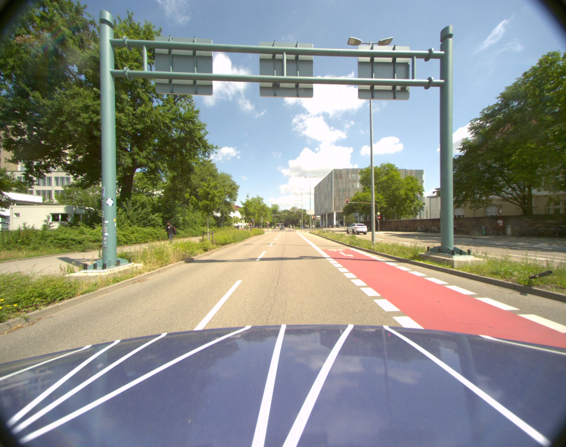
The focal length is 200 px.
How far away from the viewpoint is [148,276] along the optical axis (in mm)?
6337

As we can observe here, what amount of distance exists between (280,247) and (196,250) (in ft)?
18.3

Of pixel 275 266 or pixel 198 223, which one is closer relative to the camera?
pixel 275 266

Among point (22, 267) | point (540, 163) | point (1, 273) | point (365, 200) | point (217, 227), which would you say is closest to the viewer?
point (1, 273)

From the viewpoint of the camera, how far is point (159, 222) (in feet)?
54.3

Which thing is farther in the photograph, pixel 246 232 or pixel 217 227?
pixel 217 227

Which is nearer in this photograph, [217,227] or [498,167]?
[498,167]

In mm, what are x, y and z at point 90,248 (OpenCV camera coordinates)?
(-10165, 1193, 10430)

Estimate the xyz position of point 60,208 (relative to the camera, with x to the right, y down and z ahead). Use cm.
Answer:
(-2732, -215, 2433)

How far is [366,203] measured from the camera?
139 ft

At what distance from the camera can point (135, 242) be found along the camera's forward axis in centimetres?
1419

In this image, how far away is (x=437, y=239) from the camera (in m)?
21.6

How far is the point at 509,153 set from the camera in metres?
18.7

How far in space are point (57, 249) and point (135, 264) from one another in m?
6.93

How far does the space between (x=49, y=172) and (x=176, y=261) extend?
742 inches

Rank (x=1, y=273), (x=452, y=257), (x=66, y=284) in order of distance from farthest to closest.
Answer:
1. (x=1, y=273)
2. (x=452, y=257)
3. (x=66, y=284)

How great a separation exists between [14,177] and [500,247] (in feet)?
305

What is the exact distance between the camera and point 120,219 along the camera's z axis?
1552 cm

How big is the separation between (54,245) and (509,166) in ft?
115

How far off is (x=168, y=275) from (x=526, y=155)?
2604 cm

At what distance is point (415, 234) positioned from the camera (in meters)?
28.1

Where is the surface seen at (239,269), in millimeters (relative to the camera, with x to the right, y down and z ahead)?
(-1730, 1678, 7704)

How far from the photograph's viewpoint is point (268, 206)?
72431 mm
